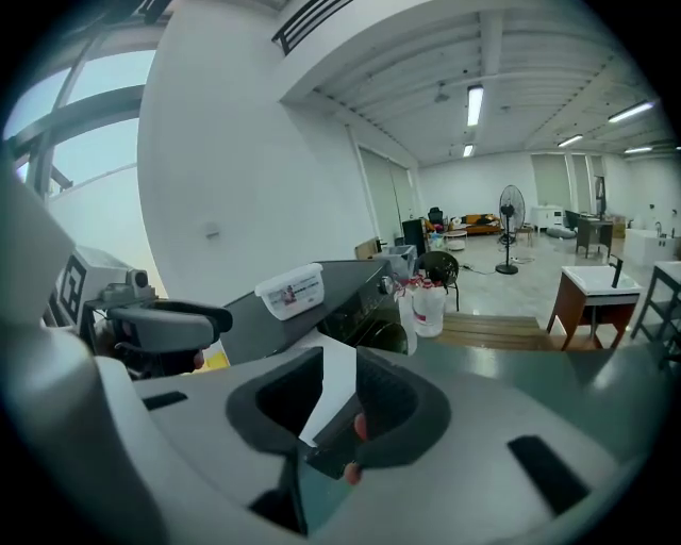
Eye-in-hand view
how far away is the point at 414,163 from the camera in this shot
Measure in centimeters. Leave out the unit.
407.5
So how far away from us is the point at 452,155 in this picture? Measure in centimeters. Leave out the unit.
337.4
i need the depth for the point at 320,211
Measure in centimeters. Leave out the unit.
146.0
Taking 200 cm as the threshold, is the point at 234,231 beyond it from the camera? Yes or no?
No
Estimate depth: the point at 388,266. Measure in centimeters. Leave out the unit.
59.2
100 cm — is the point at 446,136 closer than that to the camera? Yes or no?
No
